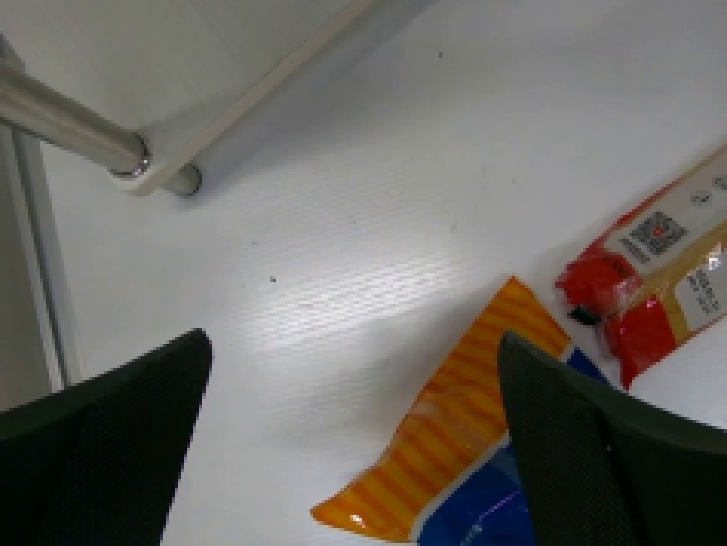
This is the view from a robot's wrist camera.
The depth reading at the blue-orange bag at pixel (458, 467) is 24.5 centimeters.
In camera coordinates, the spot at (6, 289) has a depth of 38.8 centimeters.
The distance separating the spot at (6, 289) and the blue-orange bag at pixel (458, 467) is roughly 36.9 centimeters.
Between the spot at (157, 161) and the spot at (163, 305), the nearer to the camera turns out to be the spot at (157, 161).
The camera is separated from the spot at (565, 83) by 32.8 centimeters.
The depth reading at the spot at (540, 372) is 10.6 centimeters.
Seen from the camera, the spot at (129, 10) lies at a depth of 30.3 centimeters.
